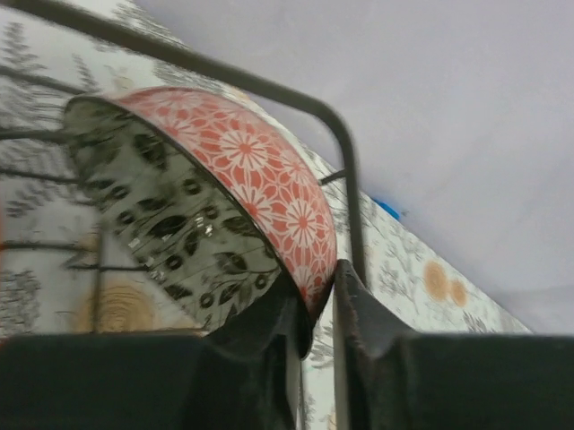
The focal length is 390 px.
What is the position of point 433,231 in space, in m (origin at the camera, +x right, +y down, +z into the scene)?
(0.147, 0.017, 0.378)

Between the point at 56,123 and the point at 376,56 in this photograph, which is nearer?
the point at 56,123

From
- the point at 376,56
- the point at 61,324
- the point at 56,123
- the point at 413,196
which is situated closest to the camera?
the point at 61,324

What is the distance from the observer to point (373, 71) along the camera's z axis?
0.823ft

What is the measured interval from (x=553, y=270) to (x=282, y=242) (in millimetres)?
381

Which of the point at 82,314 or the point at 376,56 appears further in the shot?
the point at 376,56

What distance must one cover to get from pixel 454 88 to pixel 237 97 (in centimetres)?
15.3

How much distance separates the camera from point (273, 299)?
0.10 m

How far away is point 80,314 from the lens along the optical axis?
0.652 feet

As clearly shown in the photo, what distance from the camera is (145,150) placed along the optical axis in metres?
0.16

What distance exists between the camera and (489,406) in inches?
1.14

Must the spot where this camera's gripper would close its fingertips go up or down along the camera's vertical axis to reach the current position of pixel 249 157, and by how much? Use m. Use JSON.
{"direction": "up", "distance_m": 0.036}

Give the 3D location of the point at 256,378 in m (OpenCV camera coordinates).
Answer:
(-0.004, 0.020, 0.047)

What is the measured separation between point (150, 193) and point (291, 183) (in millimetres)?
87

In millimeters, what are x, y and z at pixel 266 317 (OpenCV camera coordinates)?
(-4, 23, 89)

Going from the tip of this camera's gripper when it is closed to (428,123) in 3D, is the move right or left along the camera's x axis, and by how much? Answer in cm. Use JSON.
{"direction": "right", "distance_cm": 9.0}

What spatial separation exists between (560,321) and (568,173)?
0.28 m

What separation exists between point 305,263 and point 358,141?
8.62 inches

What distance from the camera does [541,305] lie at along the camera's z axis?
43.6cm

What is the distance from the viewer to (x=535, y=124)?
0.788ft

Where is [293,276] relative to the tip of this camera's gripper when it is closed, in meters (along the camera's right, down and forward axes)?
(-0.009, -0.003, -0.042)

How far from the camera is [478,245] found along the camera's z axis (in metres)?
0.37

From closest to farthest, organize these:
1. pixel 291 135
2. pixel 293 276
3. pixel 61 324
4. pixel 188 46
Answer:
pixel 293 276 → pixel 61 324 → pixel 188 46 → pixel 291 135

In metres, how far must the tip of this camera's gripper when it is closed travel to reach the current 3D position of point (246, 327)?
0.07

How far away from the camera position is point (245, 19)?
252mm

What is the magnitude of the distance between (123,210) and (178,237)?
27 mm

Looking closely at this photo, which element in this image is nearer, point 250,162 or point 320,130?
point 250,162
